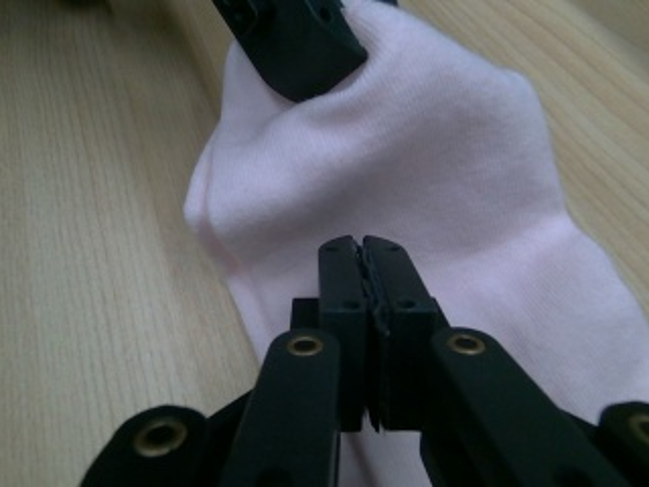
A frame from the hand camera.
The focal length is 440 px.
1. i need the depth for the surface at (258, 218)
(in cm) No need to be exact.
9
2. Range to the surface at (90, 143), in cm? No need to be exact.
14
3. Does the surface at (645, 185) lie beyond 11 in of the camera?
No.
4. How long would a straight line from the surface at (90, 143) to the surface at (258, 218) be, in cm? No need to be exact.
8
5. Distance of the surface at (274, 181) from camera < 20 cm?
Yes.
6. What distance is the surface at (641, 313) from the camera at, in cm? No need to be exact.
11
